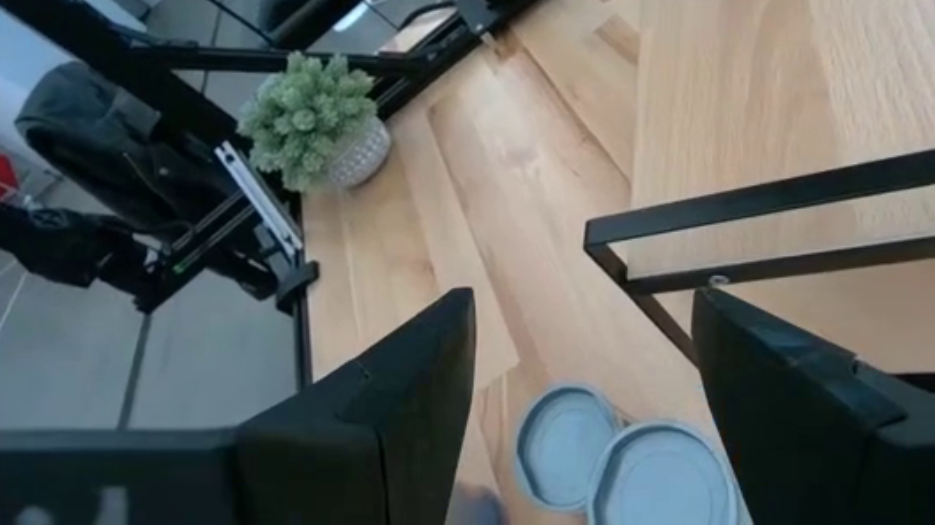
- So how long's the plant located at (313,108)?
- Roughly 5.5 inches
- What does the plant located at (313,108) measure across?
- Roughly 3.9 inches
- Tell me how far into the scene the plant located at (313,108) sits, measured from the camera.
- Roughly 22.7 inches
